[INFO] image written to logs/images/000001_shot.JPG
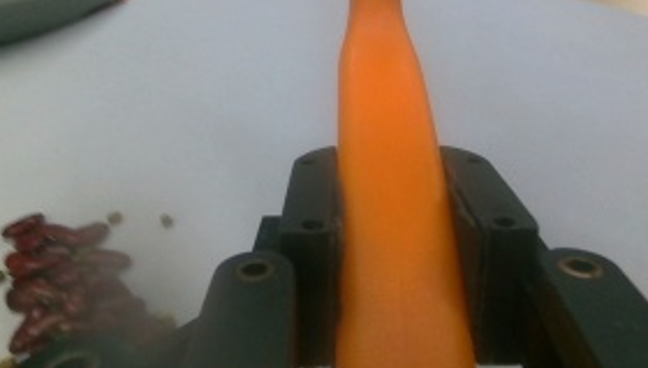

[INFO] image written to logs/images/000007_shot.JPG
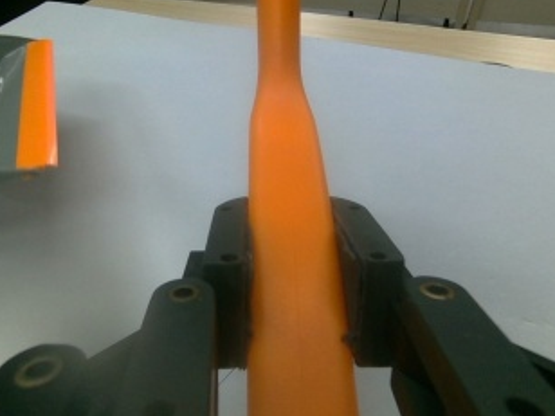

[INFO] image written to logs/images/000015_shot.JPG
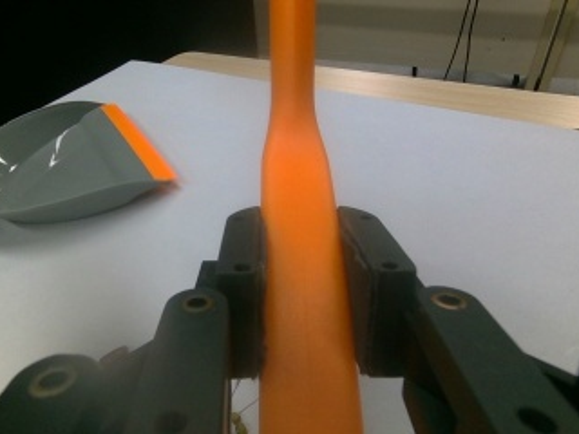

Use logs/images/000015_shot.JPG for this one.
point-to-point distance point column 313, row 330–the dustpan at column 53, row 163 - 0.361 meters
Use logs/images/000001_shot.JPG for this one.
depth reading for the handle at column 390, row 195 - 0.088 meters
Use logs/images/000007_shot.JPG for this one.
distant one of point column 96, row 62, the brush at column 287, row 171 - Point column 96, row 62
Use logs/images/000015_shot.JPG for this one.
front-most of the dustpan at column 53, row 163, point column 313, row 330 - Point column 313, row 330
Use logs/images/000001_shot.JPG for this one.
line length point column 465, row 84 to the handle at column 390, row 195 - 0.189 meters
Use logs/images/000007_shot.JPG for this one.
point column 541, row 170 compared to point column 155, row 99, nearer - Point column 541, row 170
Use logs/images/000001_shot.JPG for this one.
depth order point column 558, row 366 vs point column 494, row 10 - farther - Point column 494, row 10
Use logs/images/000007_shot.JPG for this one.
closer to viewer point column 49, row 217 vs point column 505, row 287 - Point column 505, row 287
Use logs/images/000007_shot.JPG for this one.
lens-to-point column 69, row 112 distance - 0.315 meters
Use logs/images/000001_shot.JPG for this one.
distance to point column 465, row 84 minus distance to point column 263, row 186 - 0.047 meters
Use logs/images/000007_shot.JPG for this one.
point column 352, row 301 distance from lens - 0.083 meters
